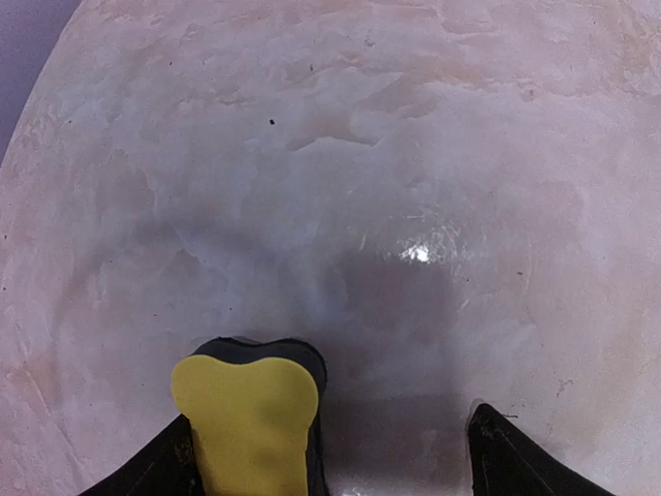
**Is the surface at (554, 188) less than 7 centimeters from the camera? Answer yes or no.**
no

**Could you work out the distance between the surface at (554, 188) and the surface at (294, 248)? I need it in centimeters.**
about 8 centimeters

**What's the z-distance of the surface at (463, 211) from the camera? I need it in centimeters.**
about 10 centimeters

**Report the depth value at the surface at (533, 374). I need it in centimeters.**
about 9 centimeters

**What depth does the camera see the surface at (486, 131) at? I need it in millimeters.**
about 105 millimeters

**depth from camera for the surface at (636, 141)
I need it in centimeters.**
about 9 centimeters

